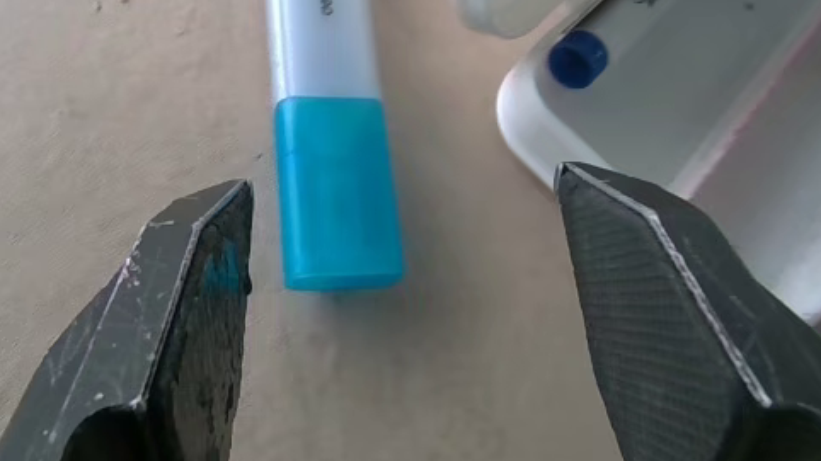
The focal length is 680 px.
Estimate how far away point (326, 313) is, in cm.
12.2
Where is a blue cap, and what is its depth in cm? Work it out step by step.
Pixel: (579, 53)
Edge pixels: (557, 80), (599, 38)
Size in the image = sqrt((599 - 557)^2 + (80 - 38)^2) = 59 px
Actual size: about 1.3 cm
Distance from the camera = focal length * actual size / size in the image = 680 * 1.3 / 59 = 15.0 cm
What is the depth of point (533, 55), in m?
0.152
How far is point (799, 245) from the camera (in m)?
0.147
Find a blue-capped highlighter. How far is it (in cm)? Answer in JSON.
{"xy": [338, 198], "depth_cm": 12.4}
